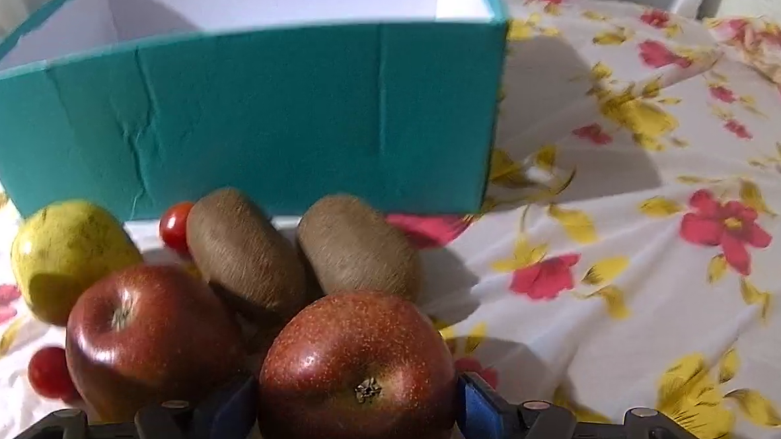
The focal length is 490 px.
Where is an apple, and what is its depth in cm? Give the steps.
Location: (356, 401)
Endpoints: (258, 396), (456, 396)
Size in the image = 456 − 258 = 198 px
Physical size ≈ 5.1 cm
Distance = focal length × physical size ÷ size in the image = 490 × 5.1 ÷ 198 = 12.6 cm
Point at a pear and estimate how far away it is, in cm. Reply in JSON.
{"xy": [67, 246], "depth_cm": 18.6}
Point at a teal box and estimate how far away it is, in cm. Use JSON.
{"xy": [294, 67], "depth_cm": 19.1}
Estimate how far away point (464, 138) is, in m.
0.22
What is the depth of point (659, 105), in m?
0.34
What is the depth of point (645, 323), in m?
0.21
